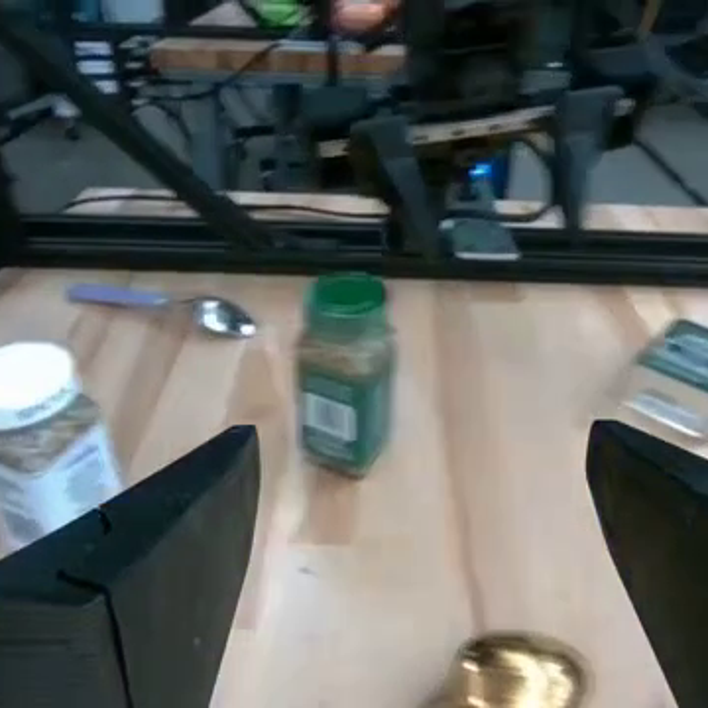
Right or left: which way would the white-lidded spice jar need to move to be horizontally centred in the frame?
Right.
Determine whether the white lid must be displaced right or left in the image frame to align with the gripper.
Right.
